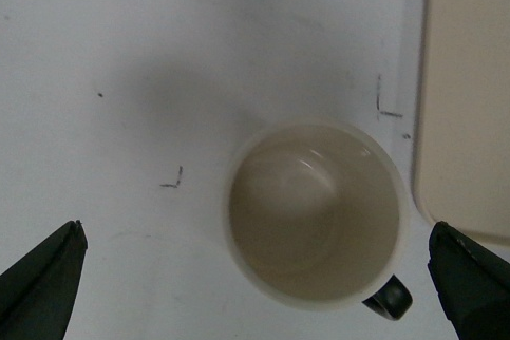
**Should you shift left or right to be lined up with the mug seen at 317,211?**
right

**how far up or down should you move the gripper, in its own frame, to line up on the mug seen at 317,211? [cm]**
down: 11.9 cm

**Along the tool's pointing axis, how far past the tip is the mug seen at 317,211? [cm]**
approximately 14.6 cm

